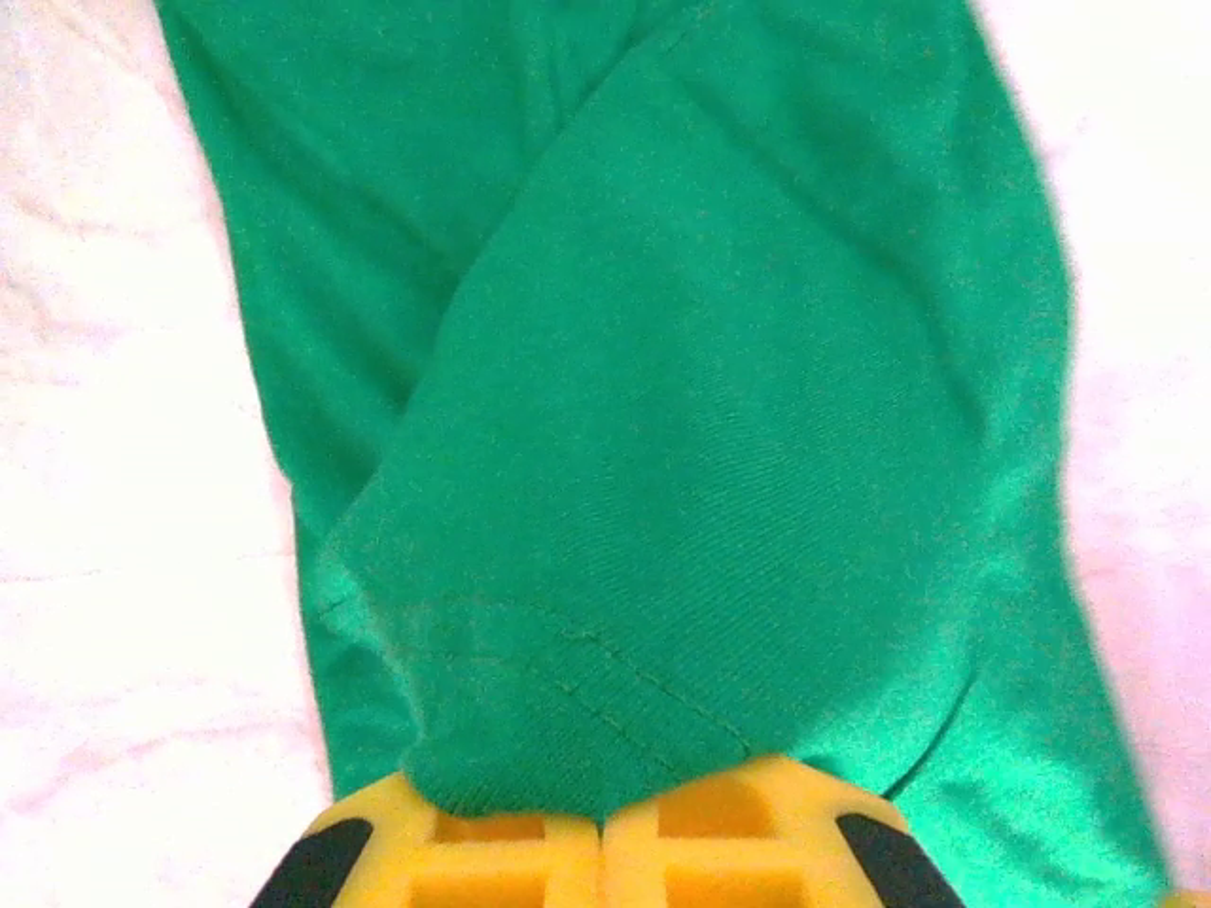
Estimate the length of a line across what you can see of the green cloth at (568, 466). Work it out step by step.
True size ≈ 22.5 cm
Edge pixels: (295, 511), (1065, 385)
Size in pixels = sqrt((1065 - 295)^2 + (511 - 385)^2) = 780 px
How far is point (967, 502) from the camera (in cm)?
20.6
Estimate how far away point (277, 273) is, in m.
0.186
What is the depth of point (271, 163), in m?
0.187
